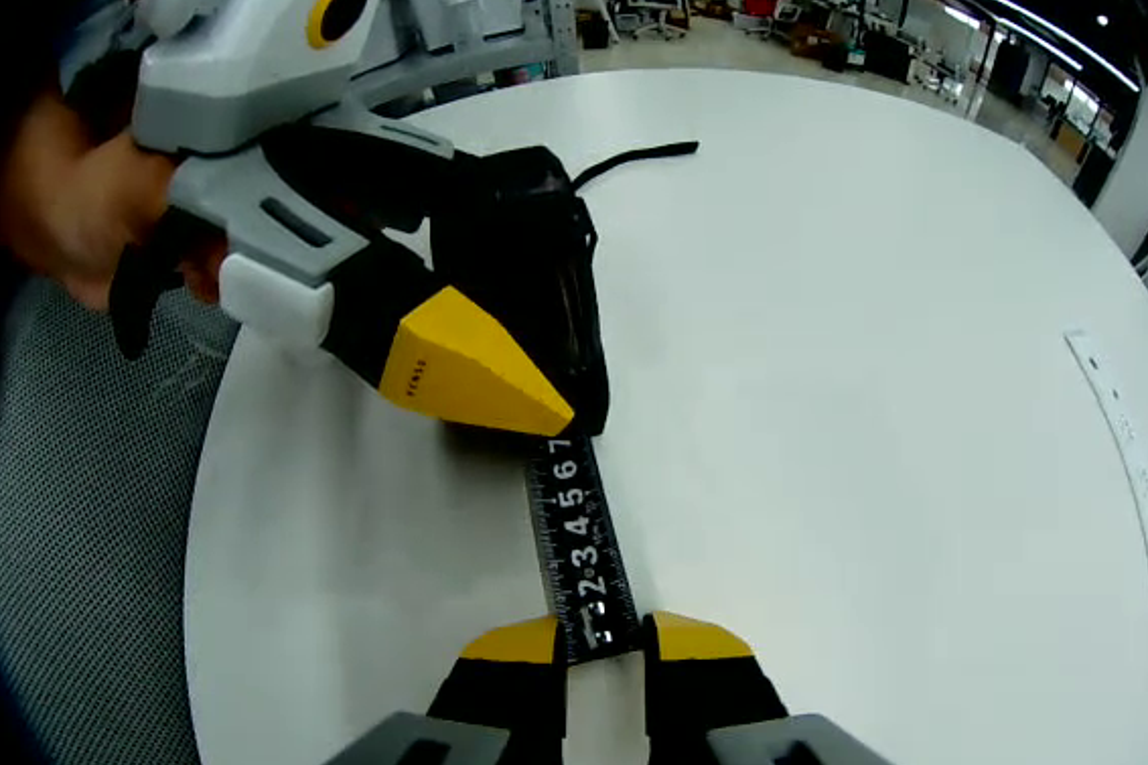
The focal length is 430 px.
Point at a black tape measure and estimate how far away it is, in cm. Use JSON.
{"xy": [589, 593], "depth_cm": 11.2}
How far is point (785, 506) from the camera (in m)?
0.140
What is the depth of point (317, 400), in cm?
17.3
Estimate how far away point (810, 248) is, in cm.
20.4
